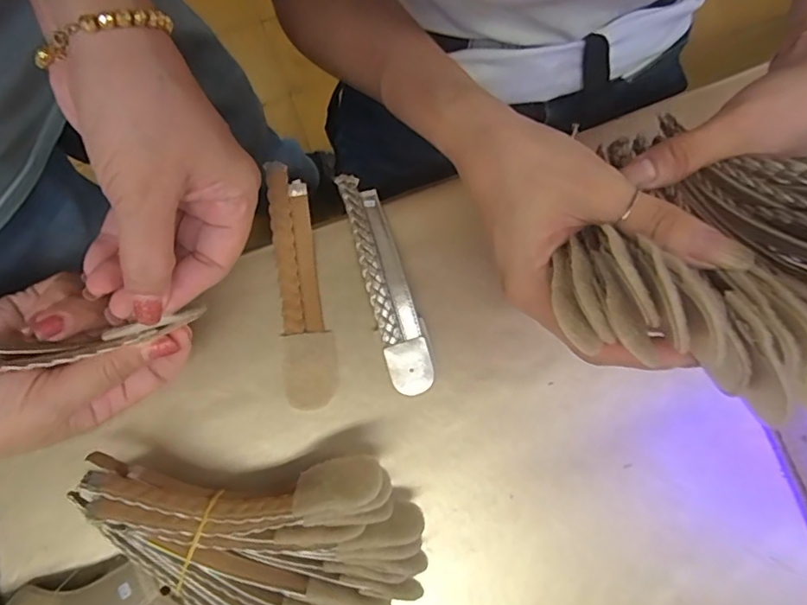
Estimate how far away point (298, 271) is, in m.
0.318
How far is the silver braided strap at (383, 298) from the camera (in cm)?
34.4
